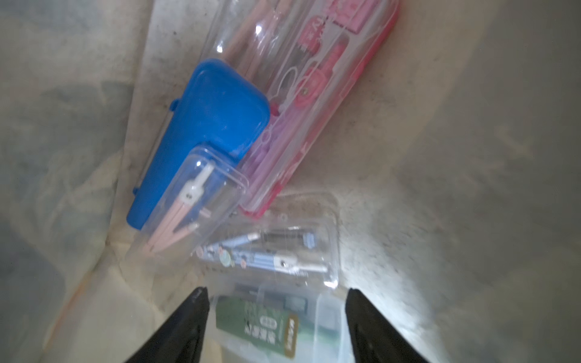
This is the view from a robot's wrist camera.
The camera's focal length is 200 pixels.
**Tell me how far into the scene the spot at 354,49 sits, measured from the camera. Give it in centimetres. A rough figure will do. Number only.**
11

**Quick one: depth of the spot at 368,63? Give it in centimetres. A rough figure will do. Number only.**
11

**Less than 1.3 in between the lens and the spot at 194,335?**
no

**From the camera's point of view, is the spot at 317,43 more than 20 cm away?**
no

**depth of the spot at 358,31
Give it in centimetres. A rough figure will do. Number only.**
11

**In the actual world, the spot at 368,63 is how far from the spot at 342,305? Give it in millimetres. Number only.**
144

